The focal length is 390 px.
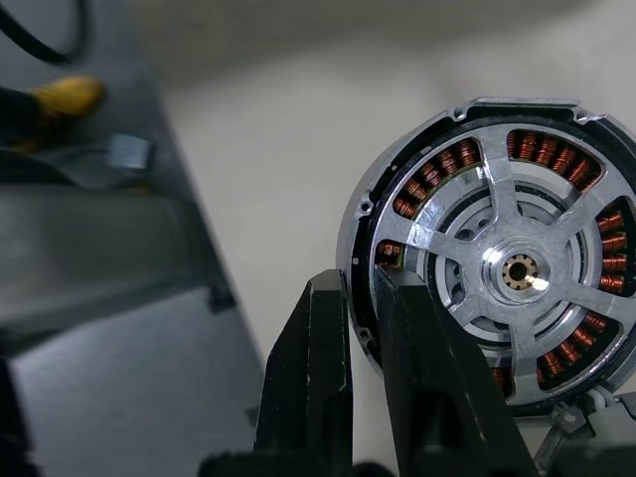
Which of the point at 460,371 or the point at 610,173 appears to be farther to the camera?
the point at 610,173

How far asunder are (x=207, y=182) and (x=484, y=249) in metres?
0.103

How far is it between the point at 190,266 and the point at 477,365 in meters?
0.287

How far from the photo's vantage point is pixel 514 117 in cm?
9.5

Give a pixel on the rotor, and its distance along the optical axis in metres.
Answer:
[519,271], 0.097 metres

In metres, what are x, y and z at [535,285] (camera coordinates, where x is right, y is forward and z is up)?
(0.055, 0.096, -0.011)

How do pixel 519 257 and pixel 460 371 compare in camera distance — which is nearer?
pixel 460 371

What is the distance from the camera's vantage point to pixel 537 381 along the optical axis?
0.096 metres

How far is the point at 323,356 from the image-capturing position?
0.066 metres

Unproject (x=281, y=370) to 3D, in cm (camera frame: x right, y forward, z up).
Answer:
(-0.5, 6.6, -2.2)

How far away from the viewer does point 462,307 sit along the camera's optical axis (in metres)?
0.097

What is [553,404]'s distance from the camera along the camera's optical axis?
96 millimetres

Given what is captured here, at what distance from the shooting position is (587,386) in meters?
0.096

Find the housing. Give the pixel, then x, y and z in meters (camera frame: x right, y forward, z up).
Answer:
[497, 273], at (0.045, 0.095, -0.008)

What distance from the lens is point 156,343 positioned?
819 mm

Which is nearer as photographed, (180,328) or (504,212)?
(504,212)

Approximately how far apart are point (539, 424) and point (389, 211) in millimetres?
65

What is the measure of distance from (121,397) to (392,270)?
2.939 ft

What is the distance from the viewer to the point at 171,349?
0.818 m
